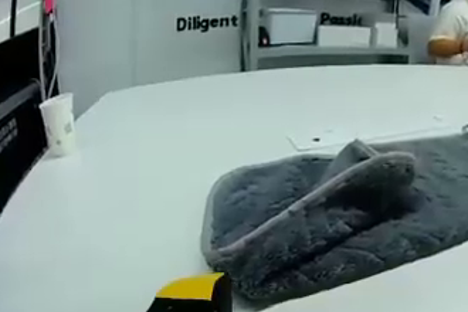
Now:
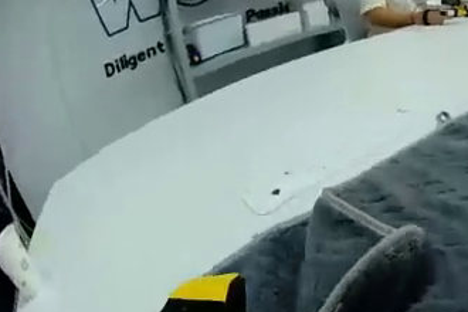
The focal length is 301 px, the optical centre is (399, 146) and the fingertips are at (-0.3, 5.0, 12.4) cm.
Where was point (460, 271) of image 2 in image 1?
[439, 212]
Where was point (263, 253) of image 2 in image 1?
[294, 164]
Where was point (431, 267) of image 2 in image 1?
[417, 203]
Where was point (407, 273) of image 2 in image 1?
[396, 197]
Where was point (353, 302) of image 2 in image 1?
[353, 188]
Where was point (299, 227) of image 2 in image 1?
[328, 161]
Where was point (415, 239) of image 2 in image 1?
[412, 164]
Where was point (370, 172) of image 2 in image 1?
[394, 143]
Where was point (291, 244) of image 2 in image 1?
[317, 169]
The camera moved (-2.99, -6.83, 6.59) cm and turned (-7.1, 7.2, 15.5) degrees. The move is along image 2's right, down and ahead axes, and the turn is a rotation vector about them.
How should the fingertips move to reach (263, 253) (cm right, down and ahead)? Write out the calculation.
In image 1: (294, 164)
Lens distortion: too large to triangulate
Depth by eye ≈ 21.3 cm
Right of the camera ≈ -11.0 cm
Down from the camera ≈ 8.5 cm
Offset = (right, down, depth) - fingertips = (-11.0, 8.5, 21.3) - (-0.3, 5.0, 12.4) = (-10.7, 3.5, 8.9) cm
Between the fingers? no
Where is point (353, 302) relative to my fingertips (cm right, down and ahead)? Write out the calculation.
In image 1: (353, 188)
Lens distortion: too large to triangulate
Depth by eye ≈ 14.5 cm
Right of the camera ≈ -2.5 cm
Down from the camera ≈ 8.4 cm
Offset = (right, down, depth) - fingertips = (-2.5, 8.4, 14.5) - (-0.3, 5.0, 12.4) = (-2.2, 3.4, 2.1) cm
Between the fingers? no
